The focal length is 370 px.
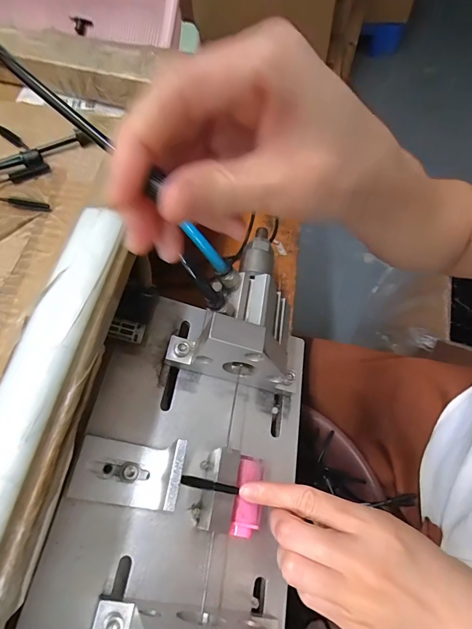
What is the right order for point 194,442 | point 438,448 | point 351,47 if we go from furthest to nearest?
point 351,47 → point 438,448 → point 194,442

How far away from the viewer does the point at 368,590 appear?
188 millimetres

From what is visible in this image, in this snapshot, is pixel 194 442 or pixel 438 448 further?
pixel 438 448

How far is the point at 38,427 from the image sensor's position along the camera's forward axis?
16.3 centimetres

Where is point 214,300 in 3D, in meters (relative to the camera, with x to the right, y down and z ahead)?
(-0.014, -0.009, 0.244)

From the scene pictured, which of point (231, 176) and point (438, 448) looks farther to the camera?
point (438, 448)

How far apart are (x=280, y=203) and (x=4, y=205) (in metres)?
0.190

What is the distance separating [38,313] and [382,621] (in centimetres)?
23.7

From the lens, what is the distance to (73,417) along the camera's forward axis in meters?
0.180

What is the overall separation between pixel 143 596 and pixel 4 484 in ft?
0.415

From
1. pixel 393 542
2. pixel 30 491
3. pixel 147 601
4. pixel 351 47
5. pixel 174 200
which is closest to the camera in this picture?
pixel 174 200

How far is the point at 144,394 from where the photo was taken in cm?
27.0

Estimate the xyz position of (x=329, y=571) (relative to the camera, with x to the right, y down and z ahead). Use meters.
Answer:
(0.050, 0.137, 0.194)

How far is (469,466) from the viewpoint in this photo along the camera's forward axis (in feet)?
1.172

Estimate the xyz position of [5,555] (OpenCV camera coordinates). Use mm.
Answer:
(-95, 99, 148)

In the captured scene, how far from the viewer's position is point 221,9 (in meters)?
1.102

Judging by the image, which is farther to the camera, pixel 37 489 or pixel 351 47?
pixel 351 47

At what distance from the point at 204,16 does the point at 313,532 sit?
1464 mm

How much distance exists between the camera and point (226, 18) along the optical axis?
1.116 metres

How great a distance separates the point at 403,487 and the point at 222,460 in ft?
0.965

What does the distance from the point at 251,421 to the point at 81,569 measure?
0.144 metres

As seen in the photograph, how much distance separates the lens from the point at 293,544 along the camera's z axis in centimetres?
20.1

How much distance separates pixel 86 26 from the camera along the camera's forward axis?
478 millimetres
